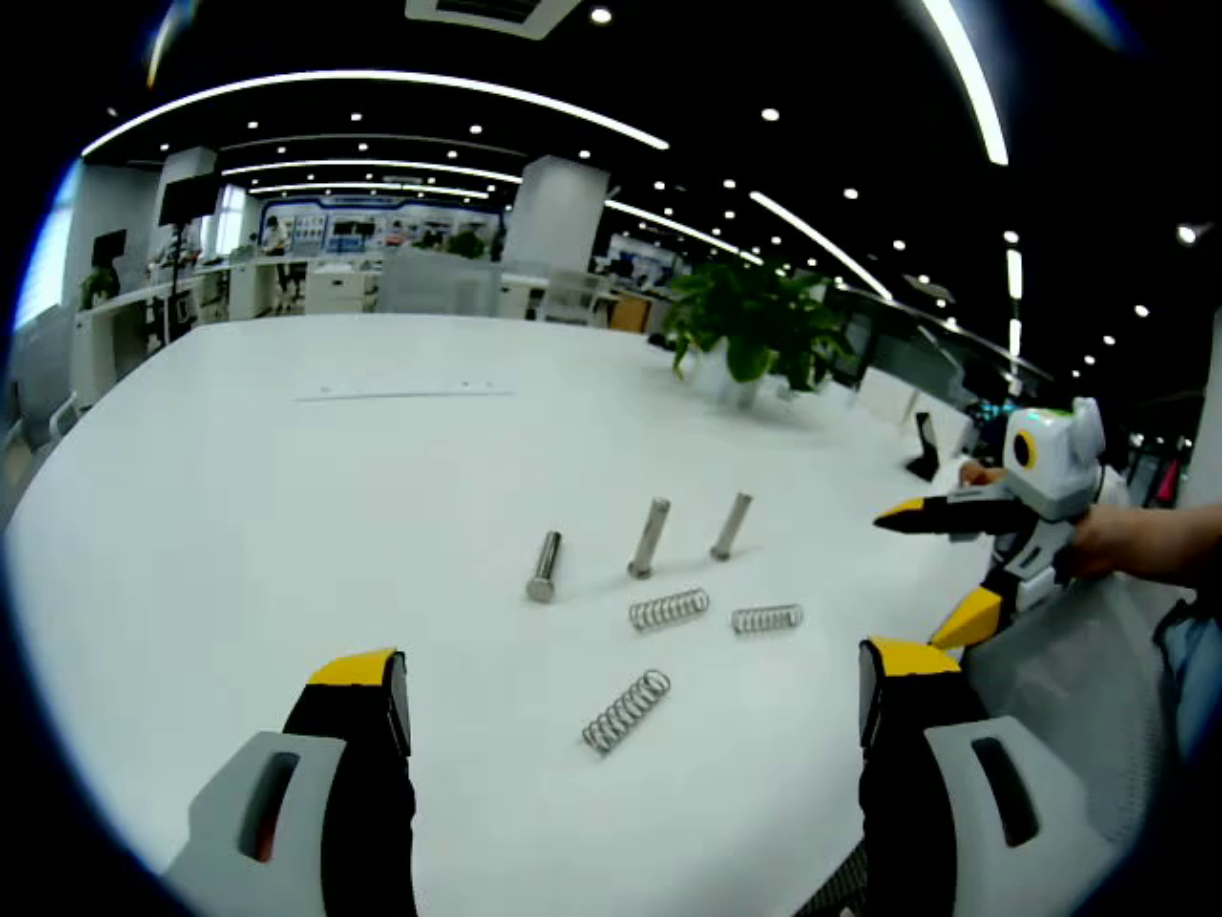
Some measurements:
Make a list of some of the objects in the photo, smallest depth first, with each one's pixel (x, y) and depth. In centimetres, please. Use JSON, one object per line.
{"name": "metal spring", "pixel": [652, 686], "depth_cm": 19.4}
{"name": "metal bolt", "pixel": [539, 587], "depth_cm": 22.4}
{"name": "metal spring", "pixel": [646, 614], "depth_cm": 23.8}
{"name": "metal spring", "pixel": [751, 619], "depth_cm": 24.7}
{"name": "metal bolt", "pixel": [640, 566], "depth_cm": 27.0}
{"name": "metal bolt", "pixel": [720, 549], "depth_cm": 31.2}
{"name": "green potted plant", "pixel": [745, 321], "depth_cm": 63.8}
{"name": "white cabinet", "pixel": [327, 291], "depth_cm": 182.7}
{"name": "green potted plant", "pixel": [468, 245], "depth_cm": 261.2}
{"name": "office chair", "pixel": [569, 297], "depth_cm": 309.0}
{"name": "white pillar", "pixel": [558, 209], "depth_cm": 457.2}

